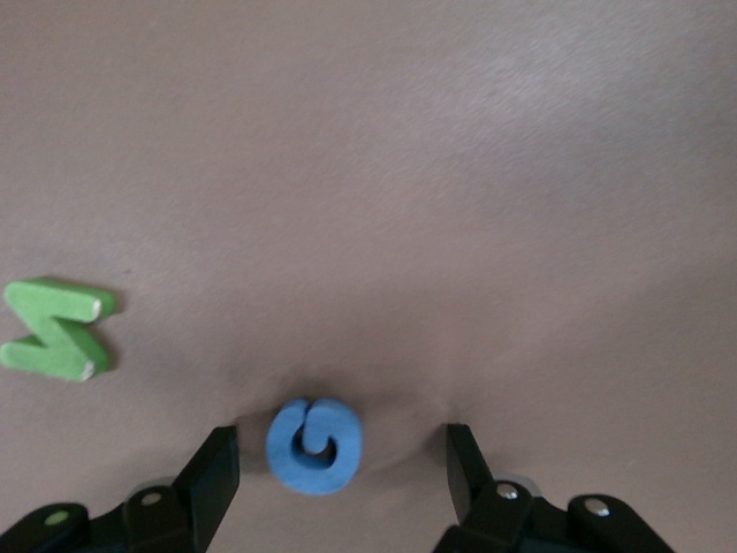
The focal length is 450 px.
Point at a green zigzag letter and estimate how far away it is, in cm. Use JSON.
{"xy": [54, 308], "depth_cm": 14.4}
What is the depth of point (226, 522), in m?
0.16
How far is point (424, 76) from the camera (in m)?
0.14
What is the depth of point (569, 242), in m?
0.14
